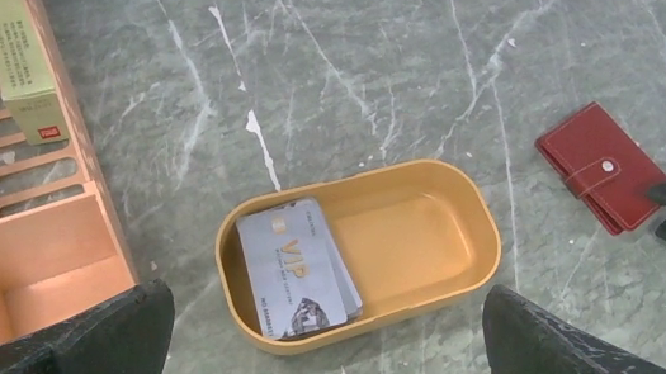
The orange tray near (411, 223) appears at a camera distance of 419 millimeters.
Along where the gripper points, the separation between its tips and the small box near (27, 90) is 206 millimeters.
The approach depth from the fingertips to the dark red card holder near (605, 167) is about 242 millimeters.
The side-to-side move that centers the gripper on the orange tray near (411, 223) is 52 millimeters right.
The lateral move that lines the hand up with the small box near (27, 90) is 203 millimeters left.
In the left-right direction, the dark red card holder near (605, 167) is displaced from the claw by 215 millimeters right.
